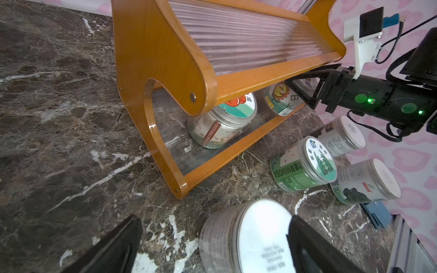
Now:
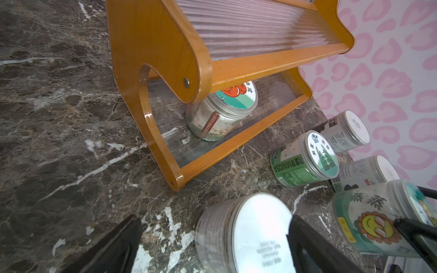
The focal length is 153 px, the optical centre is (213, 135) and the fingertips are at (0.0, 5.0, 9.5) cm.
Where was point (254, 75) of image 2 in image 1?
[254, 87]
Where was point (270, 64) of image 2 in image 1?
[268, 76]
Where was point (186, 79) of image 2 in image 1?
[193, 94]
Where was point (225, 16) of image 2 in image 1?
[223, 32]
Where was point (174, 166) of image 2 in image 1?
[178, 174]
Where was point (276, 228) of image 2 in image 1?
[279, 233]
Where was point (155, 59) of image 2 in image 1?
[162, 74]
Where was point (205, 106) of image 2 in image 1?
[207, 116]
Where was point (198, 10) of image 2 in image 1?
[199, 28]
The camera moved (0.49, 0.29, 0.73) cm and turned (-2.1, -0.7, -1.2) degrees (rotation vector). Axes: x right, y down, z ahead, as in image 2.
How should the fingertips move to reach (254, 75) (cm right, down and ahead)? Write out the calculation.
Match in image 1: (254, 87)
Lens distortion: small
Corrected for the turn = (254, 87) rotated by (2.1, 0.7, 1.2) degrees = (258, 81)
Parallax in y = 81 - 75 = 6 px, too small to triangulate
Depth ~ 13.5 cm
Right of the camera ~ 3.6 cm
Down from the camera ~ -5.0 cm
Offset = (right, down, depth) - fingertips = (3.6, -5.0, 13.5) - (0.0, 5.0, 9.5) = (3.6, -10.0, 4.0) cm
Between the fingers? no
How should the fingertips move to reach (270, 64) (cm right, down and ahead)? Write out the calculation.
Match in image 1: (268, 76)
Lens distortion: small
Corrected for the turn = (268, 76) rotated by (2.1, 0.7, 1.2) degrees = (272, 70)
Parallax in y = 70 - 64 = 6 px, too small to triangulate
Depth ~ 15.3 cm
Right of the camera ~ 5.7 cm
Down from the camera ~ -6.8 cm
Offset = (right, down, depth) - fingertips = (5.7, -6.8, 15.3) - (0.0, 5.0, 9.5) = (5.7, -11.8, 5.8) cm
Between the fingers? no
